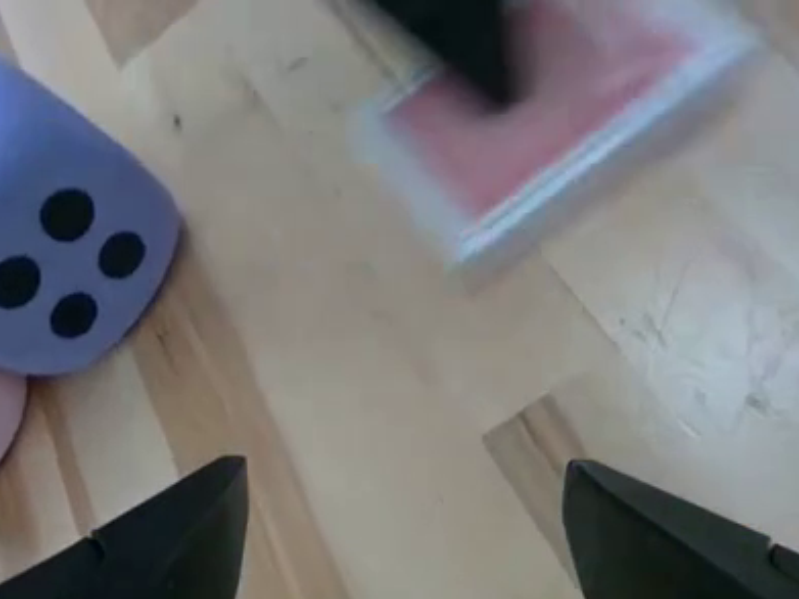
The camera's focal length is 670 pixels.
- Is the purple die inside the sphere of radius 0.3 m centered on the gripper fingertips?
A: Yes B: No
- A
- Direction check: does moving the pink-backed card deck to the purple die mean going left or right in the image?
A: left B: right
- A
- gripper goes 0.05 m forward, fingertips past the pink-backed card deck?
A: Yes B: No
- B
